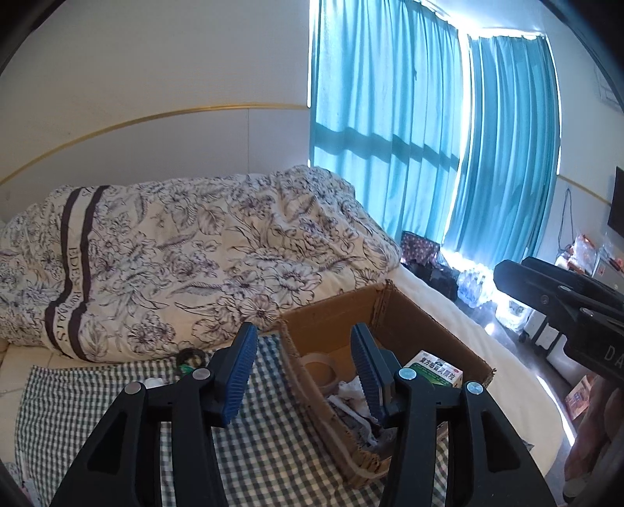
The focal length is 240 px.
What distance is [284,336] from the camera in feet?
1.119

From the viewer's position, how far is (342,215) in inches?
28.59

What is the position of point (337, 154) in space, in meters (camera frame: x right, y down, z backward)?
(0.216, -0.696, -1.357)

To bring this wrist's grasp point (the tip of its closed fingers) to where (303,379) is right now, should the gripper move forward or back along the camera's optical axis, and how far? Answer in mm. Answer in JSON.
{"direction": "forward", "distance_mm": 154}

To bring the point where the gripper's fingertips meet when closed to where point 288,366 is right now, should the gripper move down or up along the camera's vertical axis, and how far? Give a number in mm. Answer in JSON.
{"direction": "down", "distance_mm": 118}

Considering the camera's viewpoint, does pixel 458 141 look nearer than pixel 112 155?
No

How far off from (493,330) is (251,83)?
7.142ft

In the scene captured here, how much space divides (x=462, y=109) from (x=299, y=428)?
2470 mm

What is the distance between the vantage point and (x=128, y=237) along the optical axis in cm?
59.6

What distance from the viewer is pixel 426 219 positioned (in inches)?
76.68

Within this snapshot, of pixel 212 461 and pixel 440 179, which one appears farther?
pixel 440 179

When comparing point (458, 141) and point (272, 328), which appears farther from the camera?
point (458, 141)

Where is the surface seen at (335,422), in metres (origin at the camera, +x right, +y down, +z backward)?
(0.037, 0.171, -0.224)

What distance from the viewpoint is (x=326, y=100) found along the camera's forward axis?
3.765 ft

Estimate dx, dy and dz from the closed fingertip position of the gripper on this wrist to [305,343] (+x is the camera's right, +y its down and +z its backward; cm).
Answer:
(0.5, 10.1, -29.0)

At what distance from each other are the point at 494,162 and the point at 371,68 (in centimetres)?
134.0

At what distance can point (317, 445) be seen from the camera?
0.307 metres

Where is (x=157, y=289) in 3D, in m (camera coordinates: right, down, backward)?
(-0.357, 0.055, -0.514)

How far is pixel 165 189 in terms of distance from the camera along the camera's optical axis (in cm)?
69.1

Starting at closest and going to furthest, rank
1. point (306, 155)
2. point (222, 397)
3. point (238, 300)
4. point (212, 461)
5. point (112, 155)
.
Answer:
point (212, 461) → point (222, 397) → point (238, 300) → point (112, 155) → point (306, 155)

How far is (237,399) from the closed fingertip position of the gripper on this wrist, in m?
0.057

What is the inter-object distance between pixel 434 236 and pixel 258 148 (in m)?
1.812

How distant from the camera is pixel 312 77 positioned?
40.75 inches

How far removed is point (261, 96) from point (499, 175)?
1978 millimetres

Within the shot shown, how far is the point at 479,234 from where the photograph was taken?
71.08 inches

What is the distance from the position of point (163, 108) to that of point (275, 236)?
2.977 ft

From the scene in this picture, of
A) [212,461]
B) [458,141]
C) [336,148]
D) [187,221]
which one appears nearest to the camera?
[212,461]
